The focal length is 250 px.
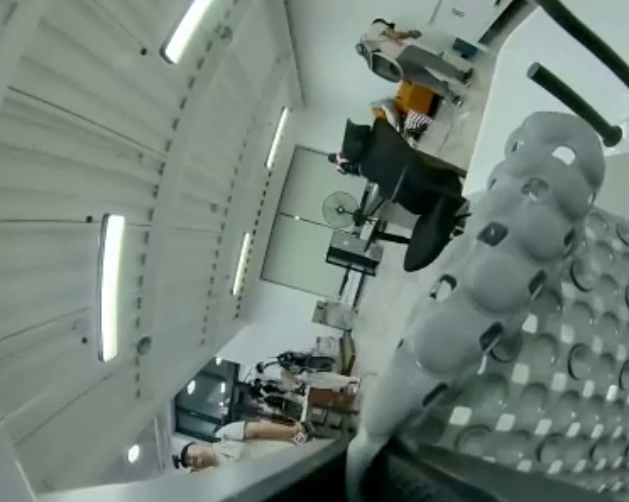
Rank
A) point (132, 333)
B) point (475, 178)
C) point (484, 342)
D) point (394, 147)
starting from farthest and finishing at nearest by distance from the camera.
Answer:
point (132, 333) → point (394, 147) → point (475, 178) → point (484, 342)

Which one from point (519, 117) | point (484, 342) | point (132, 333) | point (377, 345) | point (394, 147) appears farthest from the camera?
point (377, 345)

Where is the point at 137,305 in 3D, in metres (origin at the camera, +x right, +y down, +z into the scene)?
(-1.974, 0.501, 2.610)

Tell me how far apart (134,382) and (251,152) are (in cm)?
393.9

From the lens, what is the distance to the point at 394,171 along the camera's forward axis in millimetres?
1570

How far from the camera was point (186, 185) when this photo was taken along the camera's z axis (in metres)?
3.189

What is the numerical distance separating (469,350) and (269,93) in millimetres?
5364

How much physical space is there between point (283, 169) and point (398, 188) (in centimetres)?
509.0

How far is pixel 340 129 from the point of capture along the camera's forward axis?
19.269 feet

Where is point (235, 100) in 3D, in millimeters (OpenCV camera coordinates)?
(-1186, -2239, 3727)

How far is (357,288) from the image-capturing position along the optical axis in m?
5.826

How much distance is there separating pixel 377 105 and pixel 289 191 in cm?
259.4

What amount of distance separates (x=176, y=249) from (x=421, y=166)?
3050 millimetres

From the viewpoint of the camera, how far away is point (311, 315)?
5.742 m

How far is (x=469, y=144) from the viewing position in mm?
2366

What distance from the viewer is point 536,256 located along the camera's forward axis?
0.247 ft

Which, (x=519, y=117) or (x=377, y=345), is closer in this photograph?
(x=519, y=117)

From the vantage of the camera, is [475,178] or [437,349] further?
[475,178]

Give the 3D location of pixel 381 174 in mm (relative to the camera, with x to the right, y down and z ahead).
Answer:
(434, -524, 1714)

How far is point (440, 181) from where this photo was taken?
128.9cm

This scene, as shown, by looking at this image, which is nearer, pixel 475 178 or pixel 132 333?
pixel 475 178

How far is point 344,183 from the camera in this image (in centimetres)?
591.0

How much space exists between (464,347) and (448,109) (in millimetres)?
4459
